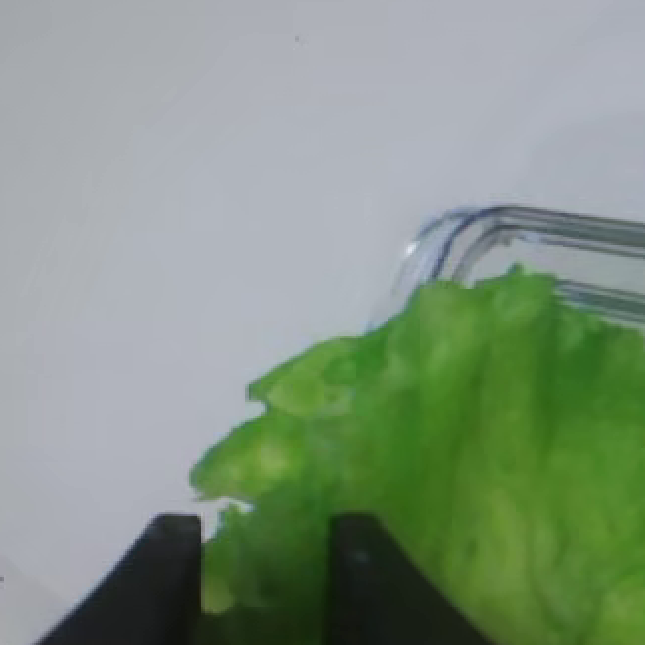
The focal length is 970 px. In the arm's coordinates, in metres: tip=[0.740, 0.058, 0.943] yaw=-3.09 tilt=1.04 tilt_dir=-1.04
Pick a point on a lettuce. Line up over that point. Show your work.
Lettuce: at (580, 538)
Spot straight below the gripper: (263, 585)
Offset right in the picture ≈ 0.025 m
Offset up in the picture ≈ 0.014 m
Picture right, in the arm's axes = (cos(yaw), sin(yaw)) = (cos(-3.09), sin(-3.09)) = (-0.999, -0.052)
Picture up, in the arm's axes = (-sin(yaw), cos(yaw)) = (0.052, -0.999)
Move = offset right × picture right + offset up × picture up = 0.025 × (-0.999, -0.052) + 0.014 × (0.052, -0.999) = (-0.024, -0.015) m
Goal = tip + move = (0.740, 0.058) + (-0.024, -0.015) = (0.716, 0.043) m
Length of the move = √((-0.024)² + (-0.015)²) = 0.028 m
Lined up before the move (within 0.02 m)? 0.028 ≥ 0.02, so no
